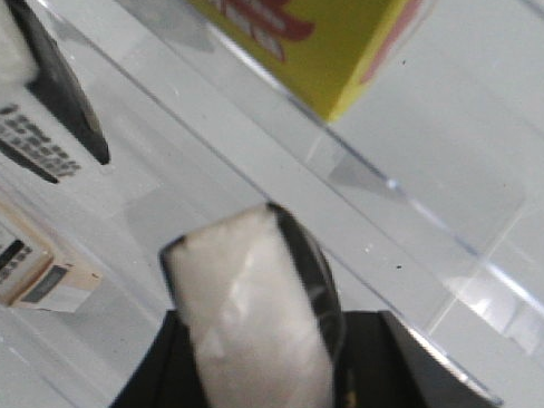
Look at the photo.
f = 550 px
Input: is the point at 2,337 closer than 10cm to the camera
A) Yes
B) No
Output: B)
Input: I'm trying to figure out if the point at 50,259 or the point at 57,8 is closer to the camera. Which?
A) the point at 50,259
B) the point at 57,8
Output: A)
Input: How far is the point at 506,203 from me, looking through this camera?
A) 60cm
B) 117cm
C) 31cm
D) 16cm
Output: C)
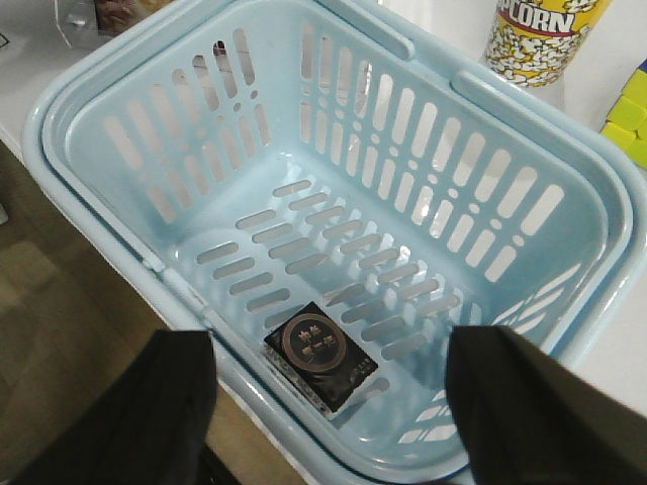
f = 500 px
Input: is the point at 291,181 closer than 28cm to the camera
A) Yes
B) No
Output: B)
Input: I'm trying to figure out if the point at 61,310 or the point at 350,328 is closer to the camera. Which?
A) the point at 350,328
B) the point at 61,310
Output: A)
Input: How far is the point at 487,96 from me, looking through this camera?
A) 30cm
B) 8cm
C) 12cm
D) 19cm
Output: A)
